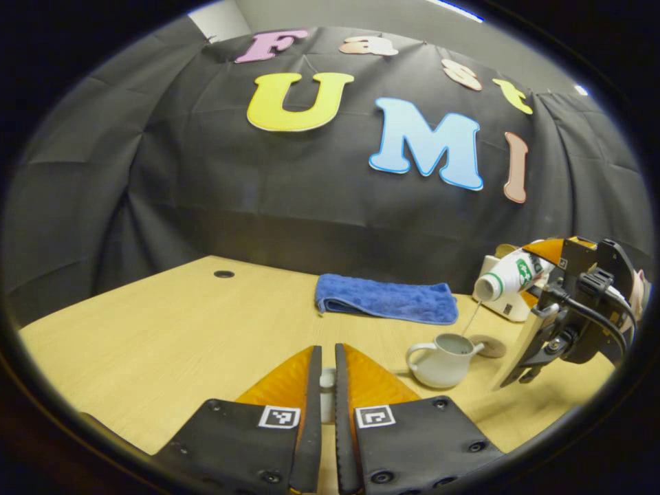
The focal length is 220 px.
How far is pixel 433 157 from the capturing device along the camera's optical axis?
0.641m

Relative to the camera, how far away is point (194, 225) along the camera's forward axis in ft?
2.353

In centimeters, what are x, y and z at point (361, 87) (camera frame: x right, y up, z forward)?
(12.1, 68.6, 61.8)

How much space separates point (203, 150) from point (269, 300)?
0.619 m

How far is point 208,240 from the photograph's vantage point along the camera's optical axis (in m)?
0.751

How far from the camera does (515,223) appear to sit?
0.651 metres

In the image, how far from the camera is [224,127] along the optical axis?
23.70 inches

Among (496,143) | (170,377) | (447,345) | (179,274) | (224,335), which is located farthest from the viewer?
(496,143)

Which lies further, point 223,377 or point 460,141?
point 460,141

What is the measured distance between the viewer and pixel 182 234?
72.8 centimetres

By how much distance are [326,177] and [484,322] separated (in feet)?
2.263

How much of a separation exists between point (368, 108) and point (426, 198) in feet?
1.380

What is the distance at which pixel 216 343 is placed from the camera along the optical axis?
282 mm

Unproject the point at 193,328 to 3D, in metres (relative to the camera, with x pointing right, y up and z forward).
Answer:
(-0.232, -0.156, 0.301)

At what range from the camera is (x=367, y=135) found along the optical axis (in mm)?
650

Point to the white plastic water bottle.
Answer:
[505,277]

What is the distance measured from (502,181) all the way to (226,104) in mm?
1088

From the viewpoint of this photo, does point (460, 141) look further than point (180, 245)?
No
